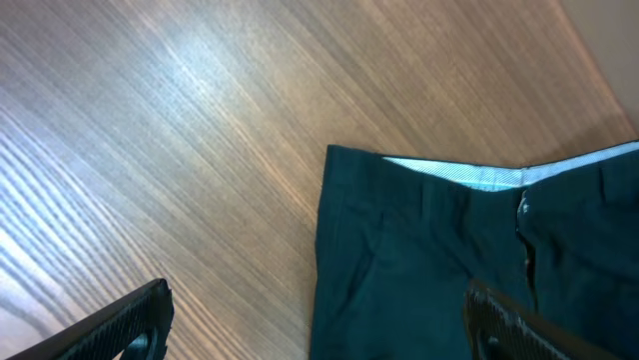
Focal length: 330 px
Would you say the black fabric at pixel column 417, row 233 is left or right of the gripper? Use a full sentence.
Relative to my fingers, the black fabric at pixel column 417, row 233 is on my right.
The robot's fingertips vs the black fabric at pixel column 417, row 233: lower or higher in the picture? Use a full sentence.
In the picture, the robot's fingertips appear lower than the black fabric at pixel column 417, row 233.
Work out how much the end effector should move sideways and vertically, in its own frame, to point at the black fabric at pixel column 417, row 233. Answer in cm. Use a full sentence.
It's 10.2 cm right and 12.6 cm down in the gripper's frame.
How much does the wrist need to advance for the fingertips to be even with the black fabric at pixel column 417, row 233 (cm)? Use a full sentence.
The remaining forward travel before the fingers are even with the black fabric at pixel column 417, row 233 is 20.9 cm.
